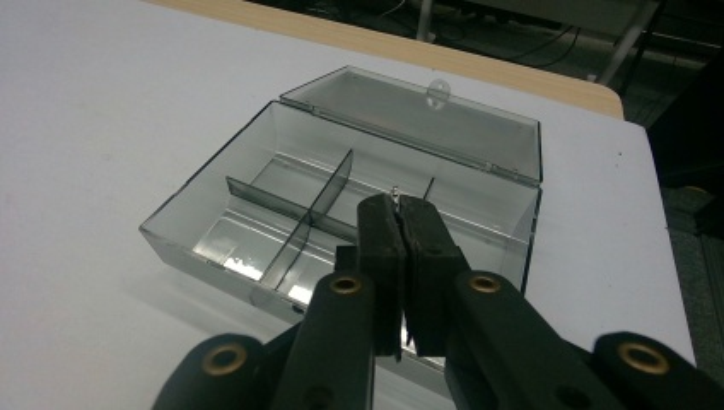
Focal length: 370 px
**Question:** How far does the camera sit from point (523, 53)?
A: 183.2 cm B: 95.9 cm
**Answer:** A

**Question:** In terms of distance to the camera, which is greater: point (683, 69) or the box at (205, 240)?
A: point (683, 69) B: the box at (205, 240)
**Answer:** A

**Question:** Does point (458, 118) appear deeper in the image than point (417, 390)?
A: Yes B: No
**Answer:** A

**Question:** How far off is point (458, 118) from the box at (205, 240)?
A: 38.9 cm B: 22.9 cm C: 65.9 cm
**Answer:** B

